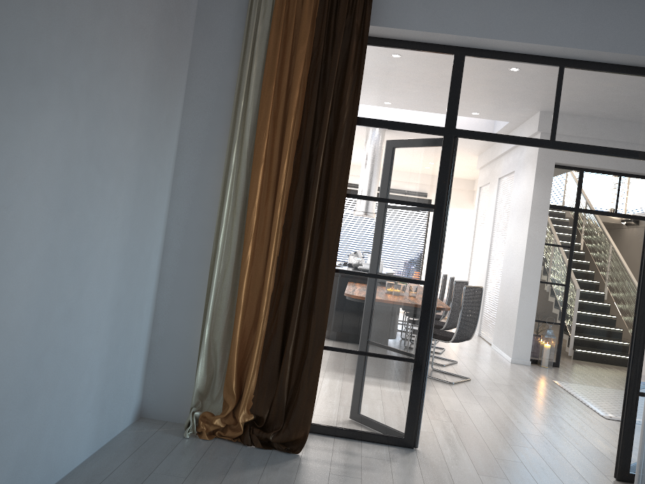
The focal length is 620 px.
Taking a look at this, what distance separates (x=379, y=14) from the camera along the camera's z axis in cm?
395

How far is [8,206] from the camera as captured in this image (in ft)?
7.32

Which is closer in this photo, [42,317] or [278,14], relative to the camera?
[42,317]

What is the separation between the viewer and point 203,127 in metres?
4.02

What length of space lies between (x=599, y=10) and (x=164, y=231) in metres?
3.11

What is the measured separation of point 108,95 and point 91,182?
1.39ft

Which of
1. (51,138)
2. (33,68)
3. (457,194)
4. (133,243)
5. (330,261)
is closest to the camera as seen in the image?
(33,68)

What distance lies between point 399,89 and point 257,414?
7.55 feet

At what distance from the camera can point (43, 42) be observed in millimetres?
2297

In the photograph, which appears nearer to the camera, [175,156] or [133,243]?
[133,243]

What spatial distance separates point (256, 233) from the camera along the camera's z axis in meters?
3.92

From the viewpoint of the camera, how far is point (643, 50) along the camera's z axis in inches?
151

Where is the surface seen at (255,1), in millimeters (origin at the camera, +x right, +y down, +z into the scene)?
(-433, -1555, 3961)

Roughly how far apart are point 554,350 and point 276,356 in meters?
5.70

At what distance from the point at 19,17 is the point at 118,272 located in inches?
60.5

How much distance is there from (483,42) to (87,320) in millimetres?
2918

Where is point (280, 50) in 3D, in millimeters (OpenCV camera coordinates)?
(-269, -1233, 3948)

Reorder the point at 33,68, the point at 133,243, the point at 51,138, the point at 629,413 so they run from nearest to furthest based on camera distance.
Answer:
1. the point at 33,68
2. the point at 51,138
3. the point at 133,243
4. the point at 629,413

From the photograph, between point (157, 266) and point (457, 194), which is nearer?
point (157, 266)

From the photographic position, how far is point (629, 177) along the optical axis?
8.30m

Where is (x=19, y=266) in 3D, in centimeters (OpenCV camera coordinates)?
(-115, 9, 236)

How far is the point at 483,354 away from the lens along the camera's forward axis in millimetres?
8630

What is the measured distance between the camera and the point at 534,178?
822 centimetres
